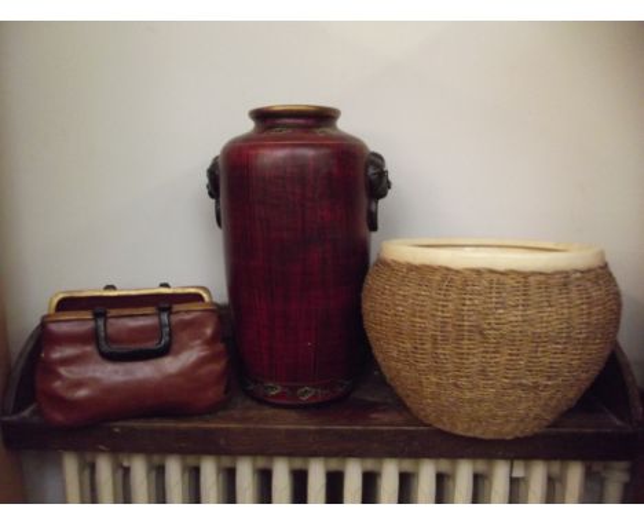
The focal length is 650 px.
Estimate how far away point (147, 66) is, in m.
1.057
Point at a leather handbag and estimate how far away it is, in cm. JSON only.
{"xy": [130, 355], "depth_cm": 88.4}
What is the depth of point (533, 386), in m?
0.801
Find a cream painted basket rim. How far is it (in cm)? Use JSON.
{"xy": [493, 255], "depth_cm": 78.8}
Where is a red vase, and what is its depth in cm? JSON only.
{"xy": [296, 249], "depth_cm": 88.0}
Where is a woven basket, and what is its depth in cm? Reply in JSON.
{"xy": [490, 328], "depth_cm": 77.8}
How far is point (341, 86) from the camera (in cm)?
105.8
